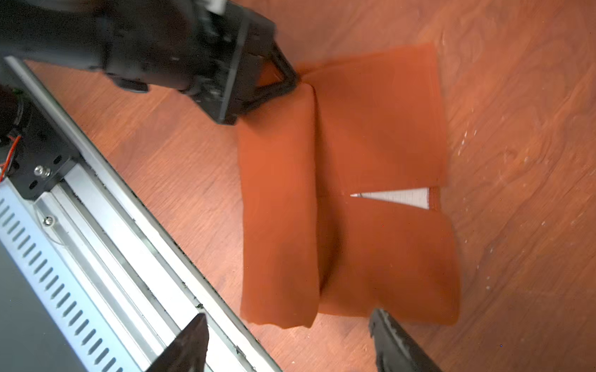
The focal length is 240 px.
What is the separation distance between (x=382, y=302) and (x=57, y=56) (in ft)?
0.885

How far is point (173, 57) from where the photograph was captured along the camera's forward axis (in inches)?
5.85

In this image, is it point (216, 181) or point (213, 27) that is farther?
point (216, 181)

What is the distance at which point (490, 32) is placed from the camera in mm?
253

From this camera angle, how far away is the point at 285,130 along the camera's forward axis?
24.0 centimetres

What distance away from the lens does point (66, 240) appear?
241 mm

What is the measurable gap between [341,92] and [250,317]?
0.218 meters

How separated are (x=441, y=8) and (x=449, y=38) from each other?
0.035 metres

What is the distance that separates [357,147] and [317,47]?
0.114 meters

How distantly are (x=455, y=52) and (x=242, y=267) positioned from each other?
298mm

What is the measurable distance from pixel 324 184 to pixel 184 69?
14.4 cm

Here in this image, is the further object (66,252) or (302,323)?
(66,252)

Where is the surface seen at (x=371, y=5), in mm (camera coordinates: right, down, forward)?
(81, -184, 266)

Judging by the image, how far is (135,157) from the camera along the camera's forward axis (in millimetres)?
254

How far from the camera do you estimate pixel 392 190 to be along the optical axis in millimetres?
229

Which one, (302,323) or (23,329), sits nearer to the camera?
(302,323)

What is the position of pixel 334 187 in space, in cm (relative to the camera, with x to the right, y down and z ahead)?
(3.6, 0.2, 23.3)

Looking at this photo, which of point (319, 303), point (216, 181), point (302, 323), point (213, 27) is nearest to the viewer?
point (213, 27)

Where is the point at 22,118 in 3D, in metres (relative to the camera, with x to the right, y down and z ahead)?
(-0.300, -0.068, 0.258)

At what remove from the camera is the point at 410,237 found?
0.221 meters

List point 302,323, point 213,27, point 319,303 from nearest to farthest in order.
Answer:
point 213,27 < point 302,323 < point 319,303

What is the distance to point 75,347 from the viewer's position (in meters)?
0.219

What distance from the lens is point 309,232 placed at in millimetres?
215
